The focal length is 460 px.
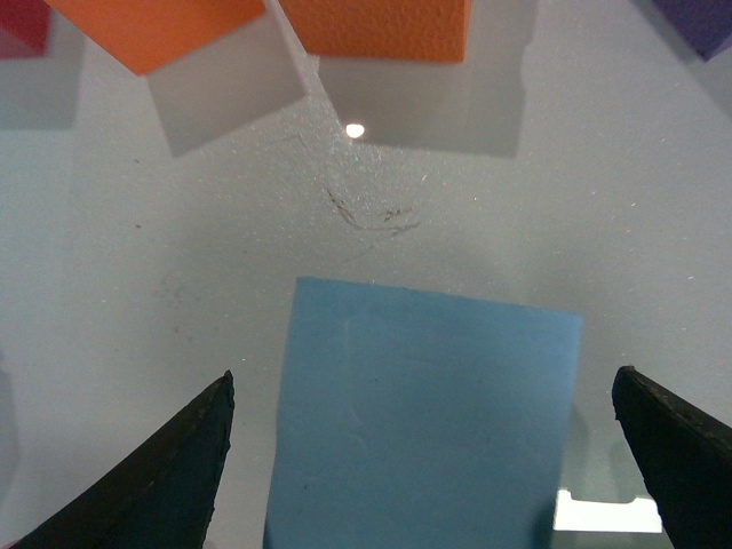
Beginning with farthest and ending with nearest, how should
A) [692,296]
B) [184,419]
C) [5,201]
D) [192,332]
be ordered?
[5,201] → [192,332] → [692,296] → [184,419]

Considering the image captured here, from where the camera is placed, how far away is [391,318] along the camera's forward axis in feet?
0.317

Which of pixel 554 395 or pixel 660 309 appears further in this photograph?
pixel 660 309

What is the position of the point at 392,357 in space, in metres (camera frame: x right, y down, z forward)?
(0.005, 0.016, 0.095)

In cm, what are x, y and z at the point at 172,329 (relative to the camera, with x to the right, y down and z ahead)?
(-7.6, 1.9, 17.7)

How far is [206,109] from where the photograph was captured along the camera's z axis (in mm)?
185

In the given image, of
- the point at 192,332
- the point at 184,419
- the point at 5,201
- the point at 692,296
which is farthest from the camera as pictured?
the point at 5,201

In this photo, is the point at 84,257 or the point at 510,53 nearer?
the point at 510,53

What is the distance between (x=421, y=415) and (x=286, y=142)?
0.124 m

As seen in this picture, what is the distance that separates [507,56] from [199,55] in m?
0.123

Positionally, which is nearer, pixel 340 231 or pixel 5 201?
pixel 340 231

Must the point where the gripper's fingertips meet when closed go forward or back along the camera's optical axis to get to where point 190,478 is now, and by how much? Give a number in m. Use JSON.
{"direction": "back", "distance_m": 0.021}

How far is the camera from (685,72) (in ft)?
0.502

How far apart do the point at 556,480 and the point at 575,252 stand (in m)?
0.088

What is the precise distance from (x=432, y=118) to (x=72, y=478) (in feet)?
0.645

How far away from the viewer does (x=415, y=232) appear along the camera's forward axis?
0.163 metres

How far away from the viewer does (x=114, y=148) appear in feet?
0.627

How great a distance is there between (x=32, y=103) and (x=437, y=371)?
0.720 ft

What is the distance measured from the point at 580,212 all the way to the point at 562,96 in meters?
0.042

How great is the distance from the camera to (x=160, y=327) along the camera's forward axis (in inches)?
7.01

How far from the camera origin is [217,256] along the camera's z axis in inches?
6.95

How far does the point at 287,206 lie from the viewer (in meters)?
0.173

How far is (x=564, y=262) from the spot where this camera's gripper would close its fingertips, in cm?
8.4

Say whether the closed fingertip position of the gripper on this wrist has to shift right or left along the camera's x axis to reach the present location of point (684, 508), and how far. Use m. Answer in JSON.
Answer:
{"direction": "right", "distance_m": 0.049}

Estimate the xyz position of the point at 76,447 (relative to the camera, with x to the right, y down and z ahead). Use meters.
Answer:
(-0.115, 0.067, 0.179)

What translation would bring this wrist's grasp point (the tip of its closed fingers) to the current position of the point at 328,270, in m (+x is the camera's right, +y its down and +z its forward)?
(-0.022, -0.026, 0.067)

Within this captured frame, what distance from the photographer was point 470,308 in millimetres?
94
